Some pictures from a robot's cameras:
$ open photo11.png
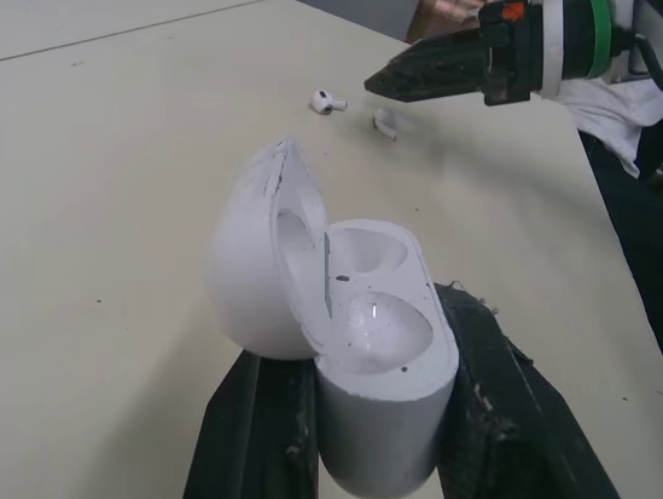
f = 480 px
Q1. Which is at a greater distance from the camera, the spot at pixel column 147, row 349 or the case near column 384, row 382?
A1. The spot at pixel column 147, row 349.

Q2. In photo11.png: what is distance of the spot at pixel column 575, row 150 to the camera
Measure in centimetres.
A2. 45 centimetres.

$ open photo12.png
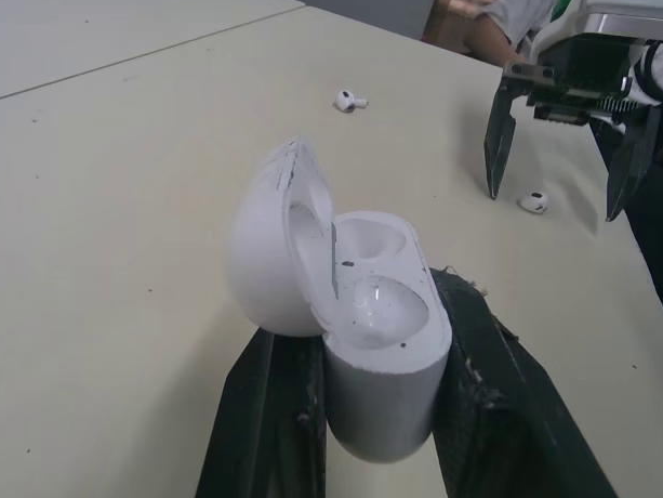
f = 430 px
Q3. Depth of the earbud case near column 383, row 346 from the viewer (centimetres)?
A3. 6 centimetres.

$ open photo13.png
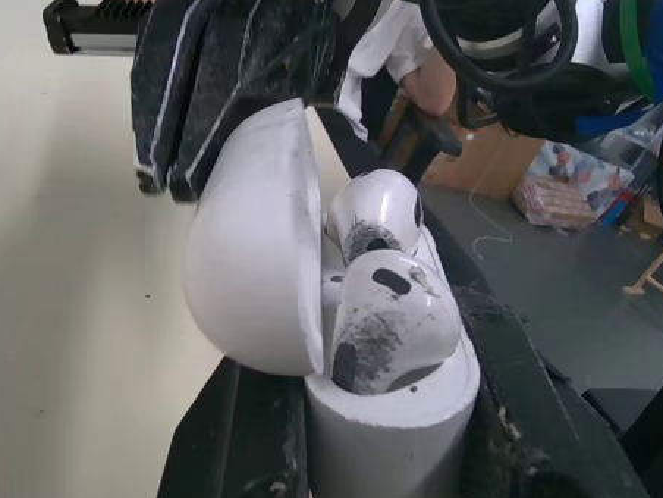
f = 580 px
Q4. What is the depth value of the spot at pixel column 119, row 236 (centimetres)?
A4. 25 centimetres.

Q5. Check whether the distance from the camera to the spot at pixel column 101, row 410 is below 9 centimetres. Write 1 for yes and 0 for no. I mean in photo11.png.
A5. 0

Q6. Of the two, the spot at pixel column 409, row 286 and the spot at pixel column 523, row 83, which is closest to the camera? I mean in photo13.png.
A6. The spot at pixel column 409, row 286.

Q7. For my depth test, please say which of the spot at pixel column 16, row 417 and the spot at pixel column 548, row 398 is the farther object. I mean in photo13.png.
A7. The spot at pixel column 16, row 417.

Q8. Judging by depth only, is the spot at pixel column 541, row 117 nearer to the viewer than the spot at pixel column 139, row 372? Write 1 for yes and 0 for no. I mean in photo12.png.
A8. 0

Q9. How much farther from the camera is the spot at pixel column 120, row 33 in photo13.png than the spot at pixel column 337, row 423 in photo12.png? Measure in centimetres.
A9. 7 centimetres.

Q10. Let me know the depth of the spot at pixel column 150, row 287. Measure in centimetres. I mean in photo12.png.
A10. 17 centimetres.

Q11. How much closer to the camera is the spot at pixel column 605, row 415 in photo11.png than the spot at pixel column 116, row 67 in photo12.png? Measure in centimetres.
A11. 11 centimetres.

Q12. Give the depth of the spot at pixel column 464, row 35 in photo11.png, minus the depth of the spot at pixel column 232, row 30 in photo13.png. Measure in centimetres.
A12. 20 centimetres.

